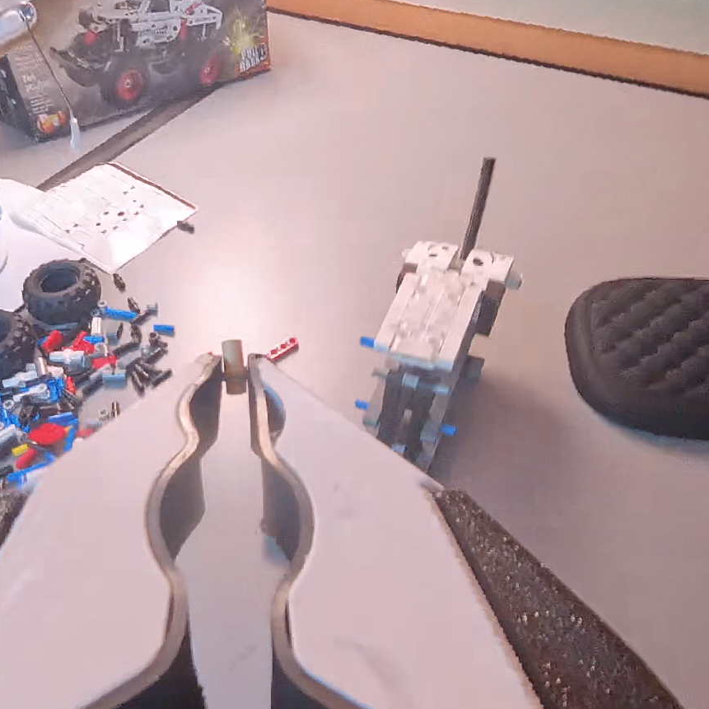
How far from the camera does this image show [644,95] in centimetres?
68.9

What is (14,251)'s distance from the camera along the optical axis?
0.509m

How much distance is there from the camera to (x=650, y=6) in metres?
0.747

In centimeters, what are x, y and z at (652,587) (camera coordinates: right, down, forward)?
(13.9, 11.6, 33.6)

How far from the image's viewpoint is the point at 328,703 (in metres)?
0.065

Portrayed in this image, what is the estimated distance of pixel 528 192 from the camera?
1.902 ft

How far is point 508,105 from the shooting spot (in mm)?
682

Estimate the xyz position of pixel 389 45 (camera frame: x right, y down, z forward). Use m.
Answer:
(0.024, -0.322, 0.778)

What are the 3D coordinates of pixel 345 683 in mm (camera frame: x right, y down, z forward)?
(-1, 35, 67)

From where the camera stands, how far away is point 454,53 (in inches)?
30.11

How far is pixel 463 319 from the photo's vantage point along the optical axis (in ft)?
1.124

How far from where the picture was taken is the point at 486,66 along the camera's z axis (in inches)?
29.14
